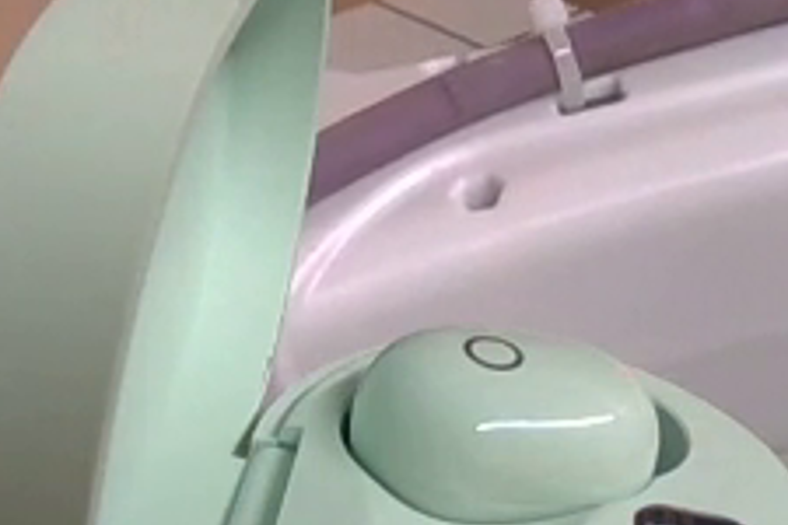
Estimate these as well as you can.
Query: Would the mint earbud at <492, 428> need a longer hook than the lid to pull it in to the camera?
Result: Yes
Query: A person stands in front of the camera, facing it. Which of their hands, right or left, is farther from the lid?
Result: Left
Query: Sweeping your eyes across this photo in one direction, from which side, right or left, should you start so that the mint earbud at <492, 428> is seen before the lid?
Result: Right
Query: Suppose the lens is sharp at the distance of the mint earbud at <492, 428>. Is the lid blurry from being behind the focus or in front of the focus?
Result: In front of the focus
